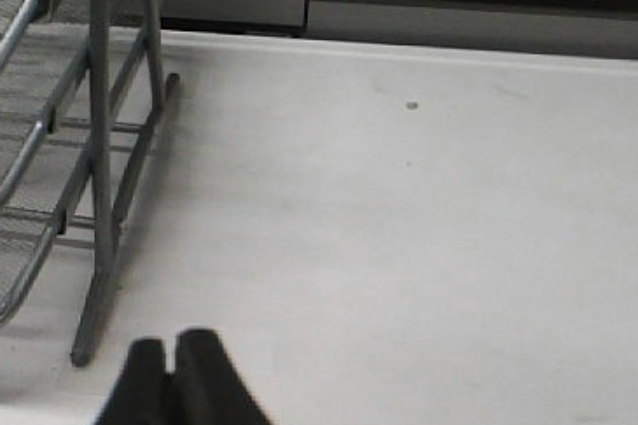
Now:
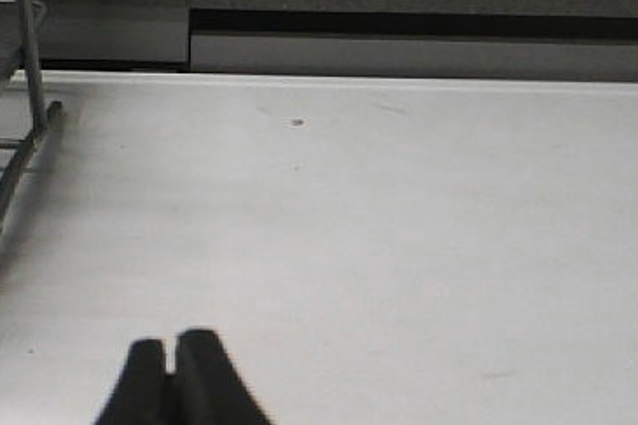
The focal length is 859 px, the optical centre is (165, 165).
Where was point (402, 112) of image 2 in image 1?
[522, 97]
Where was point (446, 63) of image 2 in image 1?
[574, 40]
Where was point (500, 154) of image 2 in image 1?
[621, 155]
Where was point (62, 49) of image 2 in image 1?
[177, 7]
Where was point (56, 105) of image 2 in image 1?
[174, 78]
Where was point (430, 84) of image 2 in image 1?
[555, 62]
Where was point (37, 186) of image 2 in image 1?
[156, 171]
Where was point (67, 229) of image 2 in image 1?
[184, 223]
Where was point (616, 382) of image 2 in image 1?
out of view
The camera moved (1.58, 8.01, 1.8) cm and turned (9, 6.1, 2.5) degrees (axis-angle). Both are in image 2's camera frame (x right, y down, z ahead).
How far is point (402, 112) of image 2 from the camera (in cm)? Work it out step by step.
Match in image 1: (522, 97)
Lens distortion: small
Without the rotation = (522, 97) rotated by (-9, -6.1, -2.5) degrees = (418, 219)
Disparity in y = 219 - 112 = 107 px
Pixels from centre = 219 - 165 = 54 px
Depth = (focal length × move down - pixels from centre × move ahead) / disparity = (859 × 8.01 - 54 × 1.8) / 107 = (6880.59 - 97.2) / 107 = 6783.39 / 107 = 63.4 cm
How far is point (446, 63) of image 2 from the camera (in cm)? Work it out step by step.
Match in image 1: (574, 40)
Lens distortion: small
Without the rotation = (574, 40) rotated by (-9, -6.1, -2.5) degrees = (460, 163)
Disparity in y = 163 - 63 = 100 px
Pixels from centre = 163 - 165 = -2 px
Depth = (focal length × move down - pixels from centre × move ahead) / disparity = (859 × 8.01 - (-2) × 1.8) / 100 = (6880.59 - (-3.6)) / 100 = 6884.19 / 100 = 68.8 cm
